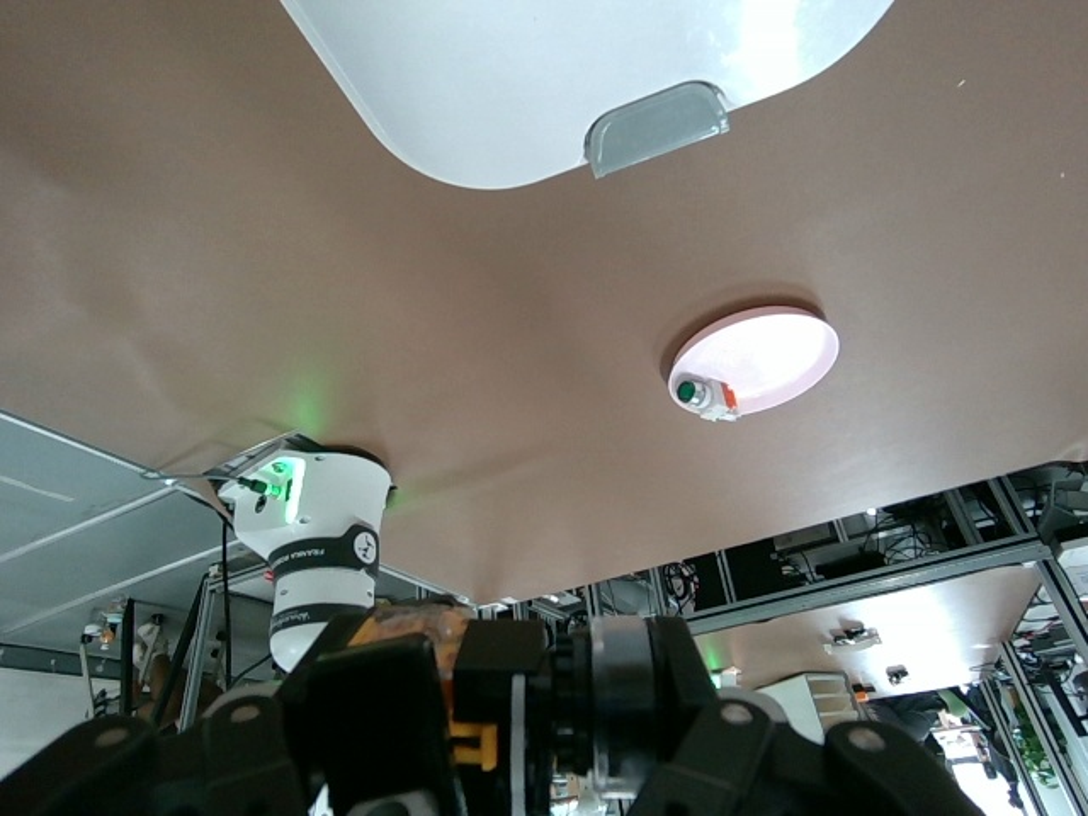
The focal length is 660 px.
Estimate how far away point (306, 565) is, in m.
0.714
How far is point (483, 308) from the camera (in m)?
0.601
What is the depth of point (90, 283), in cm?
52.4
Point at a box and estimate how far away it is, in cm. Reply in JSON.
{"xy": [561, 77], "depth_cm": 26.9}
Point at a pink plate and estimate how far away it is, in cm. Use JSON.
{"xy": [765, 361], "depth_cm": 70.4}
